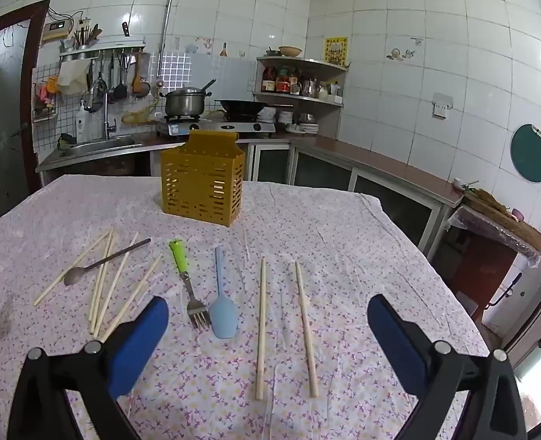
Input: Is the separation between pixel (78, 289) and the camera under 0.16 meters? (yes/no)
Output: No.
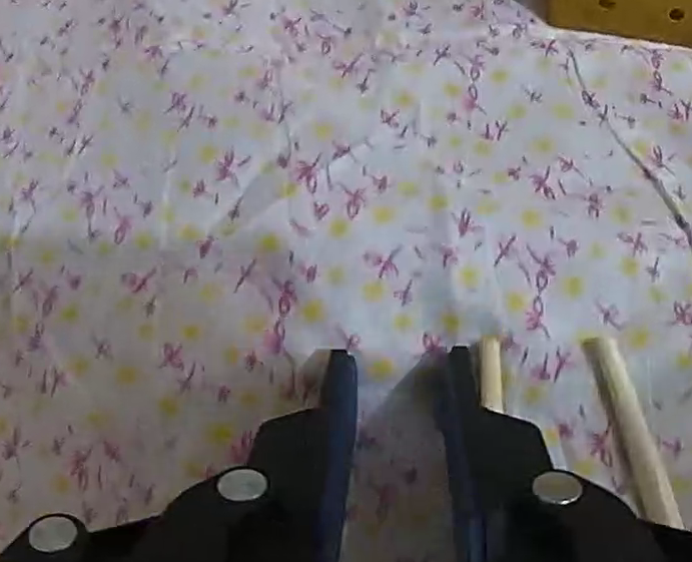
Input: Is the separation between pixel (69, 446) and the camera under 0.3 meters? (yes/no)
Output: Yes.
